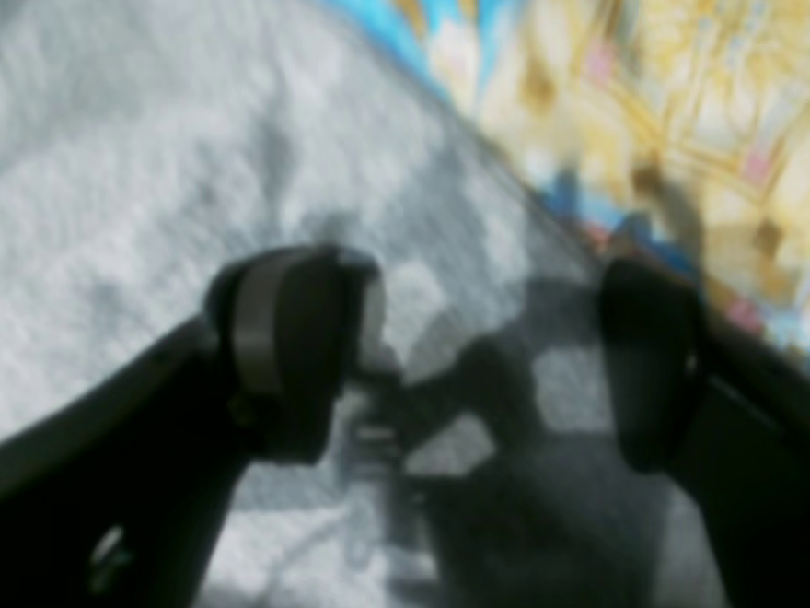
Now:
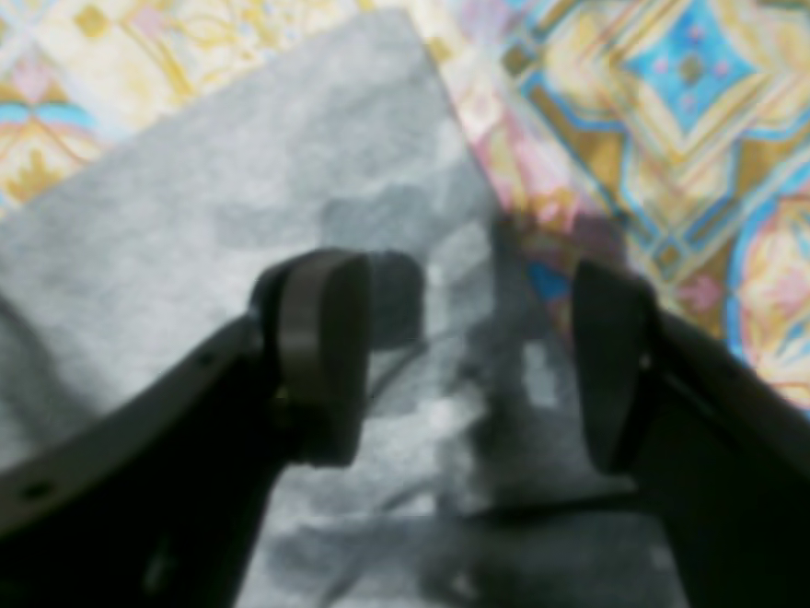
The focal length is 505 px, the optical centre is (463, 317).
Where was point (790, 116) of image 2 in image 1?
[392, 203]
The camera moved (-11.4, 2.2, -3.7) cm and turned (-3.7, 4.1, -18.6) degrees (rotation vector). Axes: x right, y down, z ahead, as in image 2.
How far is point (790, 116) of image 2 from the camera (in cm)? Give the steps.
In image 1: (392, 203)
Lens distortion: small
With the camera's turn undone = (392, 203) rotated by (3.7, -4.1, 18.6) degrees = (401, 144)
Shift in x = 401 - 790 = -389 px
Pixels from centre = 401 - 463 = -62 px
Depth = (focal length * move right - pixels from centre * move ahead) / shift = (505 * (-11.4) - (-62) * (-3.7)) / (-389) = (-5757 - 229.4) / (-389) = -5986.4 / (-389) = 15.4 cm
